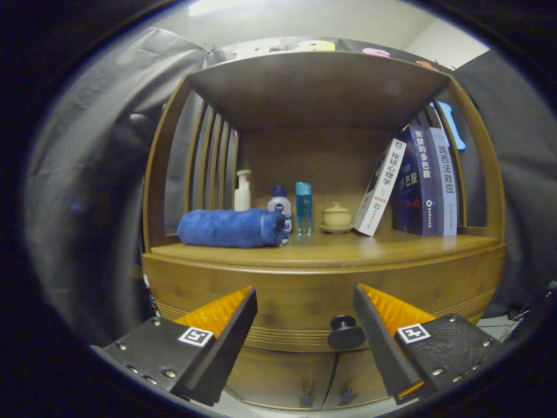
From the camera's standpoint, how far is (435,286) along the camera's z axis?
0.475 ft

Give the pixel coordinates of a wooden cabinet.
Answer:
[476,191]

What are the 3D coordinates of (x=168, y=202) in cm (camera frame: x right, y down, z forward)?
(-40.3, -2.9, 61.0)

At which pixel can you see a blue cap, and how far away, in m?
[279,190], 0.497 m

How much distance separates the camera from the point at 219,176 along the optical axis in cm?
46.6

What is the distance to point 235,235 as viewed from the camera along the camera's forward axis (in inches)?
10.53

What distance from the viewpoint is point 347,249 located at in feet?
0.787

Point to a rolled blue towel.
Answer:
(230, 227)

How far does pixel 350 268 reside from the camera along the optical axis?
0.176m

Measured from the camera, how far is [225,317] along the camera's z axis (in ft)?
0.317

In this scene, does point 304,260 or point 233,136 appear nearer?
point 304,260

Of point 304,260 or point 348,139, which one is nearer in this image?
point 304,260

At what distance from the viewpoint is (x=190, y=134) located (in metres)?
0.653

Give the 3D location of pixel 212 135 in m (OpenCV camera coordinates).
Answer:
(-0.175, -0.215, 0.437)

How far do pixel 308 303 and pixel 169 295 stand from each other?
0.616ft

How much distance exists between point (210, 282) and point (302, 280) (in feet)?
0.340

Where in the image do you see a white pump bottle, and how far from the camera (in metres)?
(242, 191), 0.496 metres

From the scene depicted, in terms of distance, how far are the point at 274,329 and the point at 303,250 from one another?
126 millimetres

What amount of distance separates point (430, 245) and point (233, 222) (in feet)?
0.949

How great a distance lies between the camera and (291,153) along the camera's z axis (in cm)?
57.0

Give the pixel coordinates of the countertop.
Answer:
(337, 247)

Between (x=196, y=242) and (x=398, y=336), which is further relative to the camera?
(x=196, y=242)

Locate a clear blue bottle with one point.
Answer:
(303, 206)
